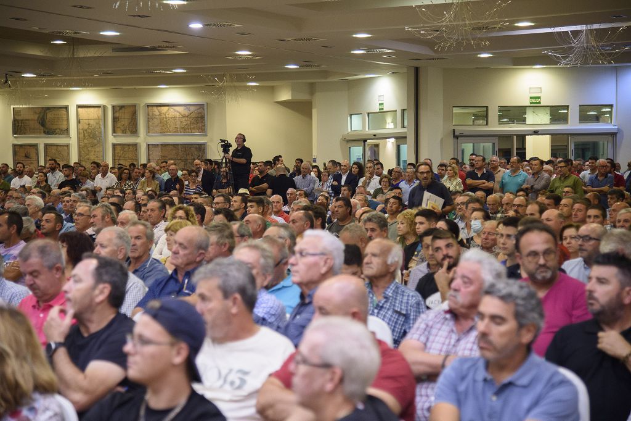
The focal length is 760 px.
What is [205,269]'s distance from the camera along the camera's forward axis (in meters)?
3.35

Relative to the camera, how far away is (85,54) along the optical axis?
57.6 ft

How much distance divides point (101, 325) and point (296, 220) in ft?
15.1

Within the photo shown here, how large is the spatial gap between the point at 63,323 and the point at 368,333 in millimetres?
1535

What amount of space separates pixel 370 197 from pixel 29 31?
8.10m

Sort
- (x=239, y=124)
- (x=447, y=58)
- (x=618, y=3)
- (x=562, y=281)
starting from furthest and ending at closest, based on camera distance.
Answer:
1. (x=239, y=124)
2. (x=447, y=58)
3. (x=618, y=3)
4. (x=562, y=281)

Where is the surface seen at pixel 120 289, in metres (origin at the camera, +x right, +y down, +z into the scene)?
(-0.88, 0.35, 3.42)

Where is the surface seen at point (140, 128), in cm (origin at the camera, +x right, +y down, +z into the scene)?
(-532, -249, 2320)

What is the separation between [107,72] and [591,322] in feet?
57.1

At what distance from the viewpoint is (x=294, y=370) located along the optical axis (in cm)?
212

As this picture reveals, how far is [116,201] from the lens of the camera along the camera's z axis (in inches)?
434

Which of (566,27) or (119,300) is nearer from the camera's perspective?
(119,300)

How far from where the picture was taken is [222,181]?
1434 cm

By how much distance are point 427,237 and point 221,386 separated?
3301 mm

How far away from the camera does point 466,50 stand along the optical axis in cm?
1571

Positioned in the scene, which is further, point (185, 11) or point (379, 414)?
point (185, 11)

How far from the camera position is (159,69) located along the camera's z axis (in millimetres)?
18984

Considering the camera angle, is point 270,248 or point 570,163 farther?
point 570,163

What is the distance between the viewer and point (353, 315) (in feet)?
10.0

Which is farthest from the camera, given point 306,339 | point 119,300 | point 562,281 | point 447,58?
point 447,58

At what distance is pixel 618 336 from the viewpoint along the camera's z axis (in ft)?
10.7

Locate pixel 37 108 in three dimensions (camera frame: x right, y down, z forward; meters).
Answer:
(-8.57, -3.14, 23.48)

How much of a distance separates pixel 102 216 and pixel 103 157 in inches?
620
